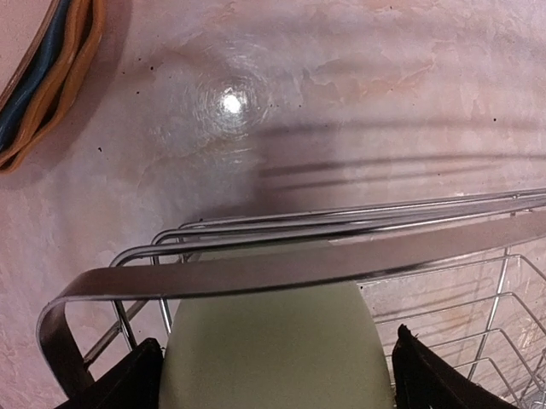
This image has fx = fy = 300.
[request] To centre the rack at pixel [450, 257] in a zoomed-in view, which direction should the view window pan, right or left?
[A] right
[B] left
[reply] [A]
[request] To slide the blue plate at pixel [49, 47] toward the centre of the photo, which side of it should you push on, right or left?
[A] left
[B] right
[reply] [A]
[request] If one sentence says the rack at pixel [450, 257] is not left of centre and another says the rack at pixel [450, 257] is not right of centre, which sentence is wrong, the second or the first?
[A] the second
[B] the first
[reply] [A]
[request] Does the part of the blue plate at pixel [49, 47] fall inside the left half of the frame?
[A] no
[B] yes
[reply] [B]
